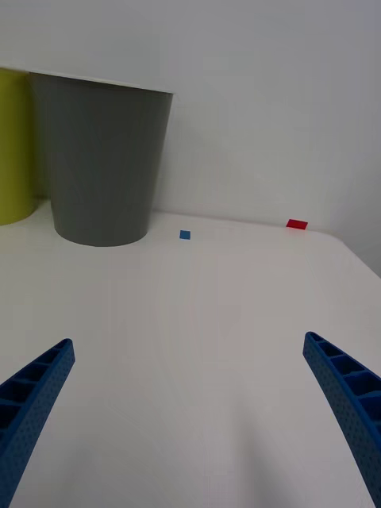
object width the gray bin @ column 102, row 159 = 0.17 m.
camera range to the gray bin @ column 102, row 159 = 0.42 m.
